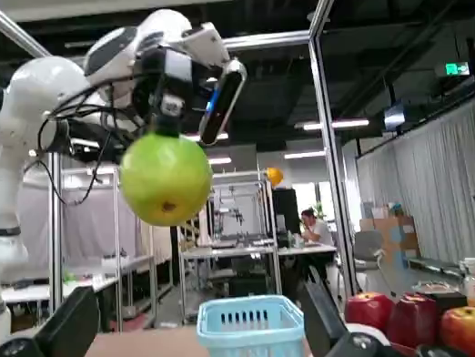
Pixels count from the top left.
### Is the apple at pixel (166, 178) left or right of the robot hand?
left

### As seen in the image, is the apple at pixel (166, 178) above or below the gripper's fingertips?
above

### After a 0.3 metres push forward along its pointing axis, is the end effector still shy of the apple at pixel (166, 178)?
no

